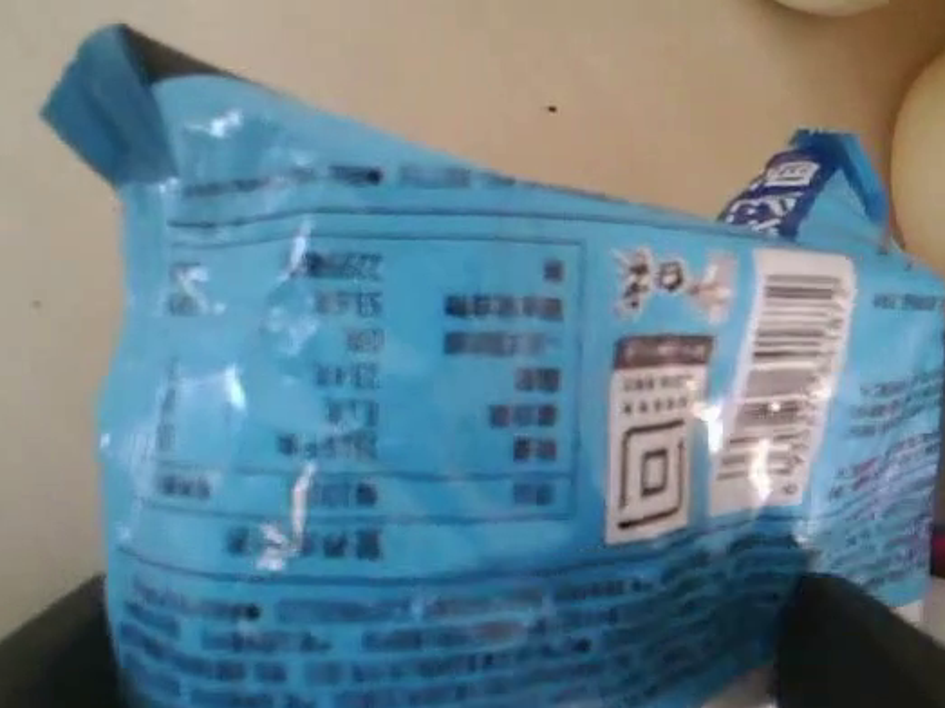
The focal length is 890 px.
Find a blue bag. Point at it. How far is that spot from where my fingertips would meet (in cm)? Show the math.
Where the fingertips would meet: at (477, 633), depth ≈ 12.0 cm
Blue bag: at (447, 418), depth ≈ 8.4 cm
Forward = object depth − fingertip depth = 8.4 − 12.0 = -3.6 cm
Right of the fingertips ≈ -0.3 cm
Down from the fingertips ≈ -3.0 cm
Total distance = √(forward² + right² + down²) = √((-3.6)² + (-0.3)² + (-3.0)²) = 4.7 cm
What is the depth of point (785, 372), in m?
0.103
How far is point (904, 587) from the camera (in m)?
0.136
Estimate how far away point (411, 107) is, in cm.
16.4
